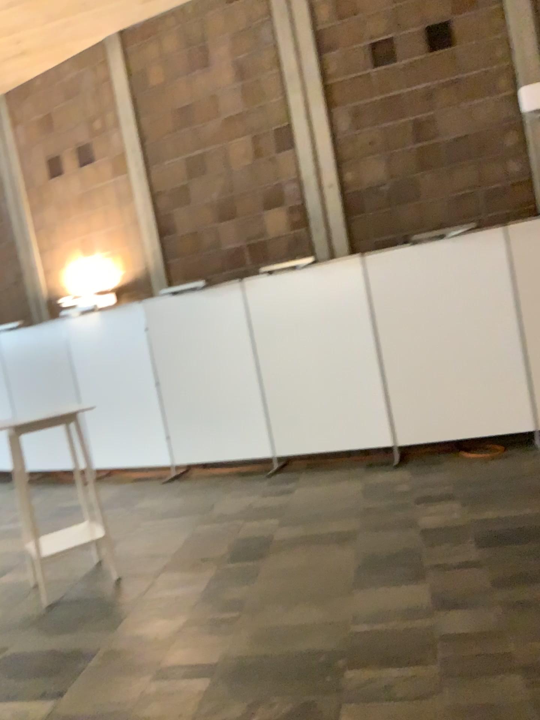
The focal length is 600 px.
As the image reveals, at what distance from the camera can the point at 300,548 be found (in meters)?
3.97

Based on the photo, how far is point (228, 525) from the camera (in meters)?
4.64

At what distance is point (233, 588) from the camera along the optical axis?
3.57 metres

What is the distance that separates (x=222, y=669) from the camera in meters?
2.78

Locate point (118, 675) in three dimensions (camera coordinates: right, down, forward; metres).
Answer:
(-0.72, 1.53, 2.88)

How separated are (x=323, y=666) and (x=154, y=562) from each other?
1.80m

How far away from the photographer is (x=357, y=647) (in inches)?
108

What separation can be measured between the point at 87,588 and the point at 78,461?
827 mm

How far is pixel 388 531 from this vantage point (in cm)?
398

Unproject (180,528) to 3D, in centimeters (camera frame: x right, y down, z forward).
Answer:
(-70, 138, 474)

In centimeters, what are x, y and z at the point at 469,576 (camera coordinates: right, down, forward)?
(106, 118, 318)

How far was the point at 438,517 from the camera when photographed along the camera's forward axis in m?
4.06

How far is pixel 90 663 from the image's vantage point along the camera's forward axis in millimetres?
3018

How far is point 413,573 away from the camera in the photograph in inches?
131
